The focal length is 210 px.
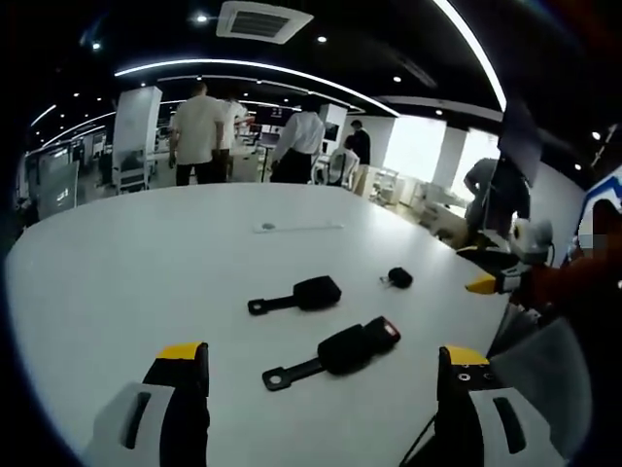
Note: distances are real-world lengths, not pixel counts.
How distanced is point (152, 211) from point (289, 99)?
6.405 m

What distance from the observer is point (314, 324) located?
303 millimetres

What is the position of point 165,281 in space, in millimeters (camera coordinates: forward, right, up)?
(294, -281, -60)

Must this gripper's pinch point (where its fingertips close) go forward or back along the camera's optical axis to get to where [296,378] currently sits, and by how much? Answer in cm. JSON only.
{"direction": "forward", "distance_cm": 10.1}

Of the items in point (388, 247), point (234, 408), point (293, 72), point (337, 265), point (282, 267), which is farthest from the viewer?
point (293, 72)

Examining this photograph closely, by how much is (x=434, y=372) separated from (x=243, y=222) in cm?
57.5

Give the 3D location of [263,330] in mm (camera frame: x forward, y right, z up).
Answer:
(273, -81, -117)

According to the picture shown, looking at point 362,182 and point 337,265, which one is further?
point 362,182

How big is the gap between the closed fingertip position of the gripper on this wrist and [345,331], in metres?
0.162

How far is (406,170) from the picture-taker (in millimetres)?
4753

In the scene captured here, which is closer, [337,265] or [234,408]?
[234,408]

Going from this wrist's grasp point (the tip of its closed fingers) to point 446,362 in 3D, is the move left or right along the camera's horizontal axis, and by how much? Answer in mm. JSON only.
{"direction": "right", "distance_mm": 60}

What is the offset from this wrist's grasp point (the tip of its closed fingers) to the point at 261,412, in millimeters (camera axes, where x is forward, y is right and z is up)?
(53, -68, -122)

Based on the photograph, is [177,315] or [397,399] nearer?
[397,399]

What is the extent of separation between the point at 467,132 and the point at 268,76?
4895mm

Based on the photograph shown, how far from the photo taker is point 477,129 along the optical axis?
9.903 feet

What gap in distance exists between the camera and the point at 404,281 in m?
0.436

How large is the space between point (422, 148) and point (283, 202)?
4.977 meters

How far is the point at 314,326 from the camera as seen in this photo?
30.1cm

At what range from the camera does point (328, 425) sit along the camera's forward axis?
0.168 metres

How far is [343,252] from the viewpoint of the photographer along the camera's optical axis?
521mm

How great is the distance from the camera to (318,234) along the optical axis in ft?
1.905

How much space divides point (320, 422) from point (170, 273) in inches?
13.82

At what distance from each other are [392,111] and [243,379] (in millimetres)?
6137

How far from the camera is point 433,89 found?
292.6cm

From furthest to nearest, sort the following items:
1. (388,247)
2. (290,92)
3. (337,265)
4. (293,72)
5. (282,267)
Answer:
(290,92), (293,72), (388,247), (337,265), (282,267)

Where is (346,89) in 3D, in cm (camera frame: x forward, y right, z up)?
(393.8, 64.1, 389.9)
